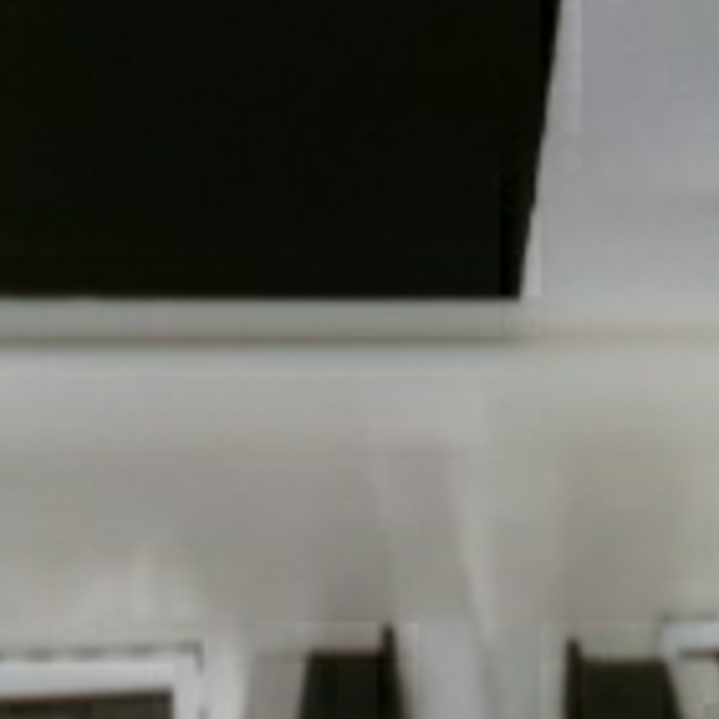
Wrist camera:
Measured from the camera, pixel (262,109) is 0.086 m away.
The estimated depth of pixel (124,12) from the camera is 0.083 m.
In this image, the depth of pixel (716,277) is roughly 0.094 m.
